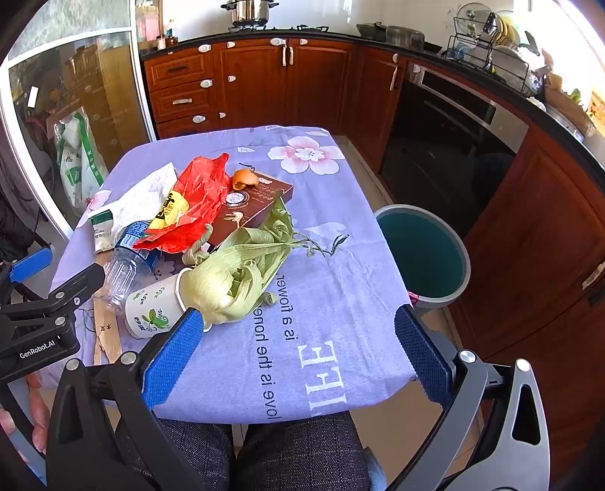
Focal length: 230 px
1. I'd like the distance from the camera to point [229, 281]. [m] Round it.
0.21 m.
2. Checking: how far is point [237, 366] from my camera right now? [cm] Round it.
21 cm.
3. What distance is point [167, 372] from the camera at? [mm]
70 mm.
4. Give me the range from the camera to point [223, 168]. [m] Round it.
0.32 m.
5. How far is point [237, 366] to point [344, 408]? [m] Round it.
0.12 m.
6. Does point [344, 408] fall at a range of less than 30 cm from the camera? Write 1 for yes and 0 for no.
1
